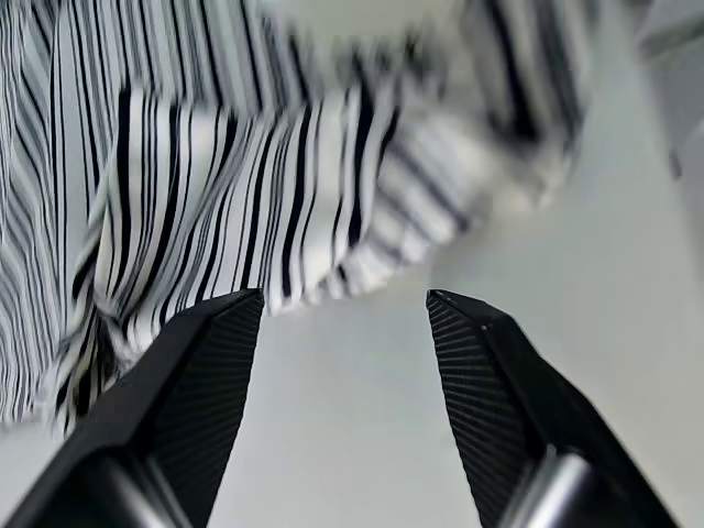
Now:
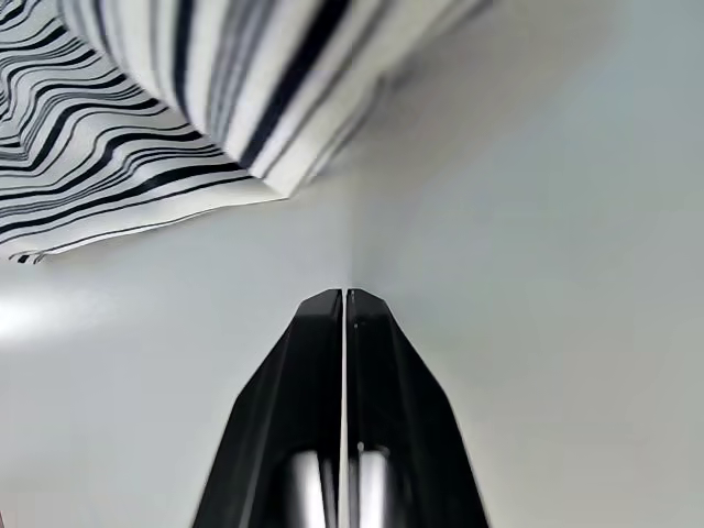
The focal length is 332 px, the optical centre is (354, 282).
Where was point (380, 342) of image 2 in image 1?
on the gripper
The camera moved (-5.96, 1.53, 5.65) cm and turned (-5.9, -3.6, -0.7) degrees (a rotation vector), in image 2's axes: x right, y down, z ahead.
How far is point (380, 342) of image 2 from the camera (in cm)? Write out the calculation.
Match in image 1: it moves with the camera, so can't triangulate
Estimated depth ≈ 6.7 cm
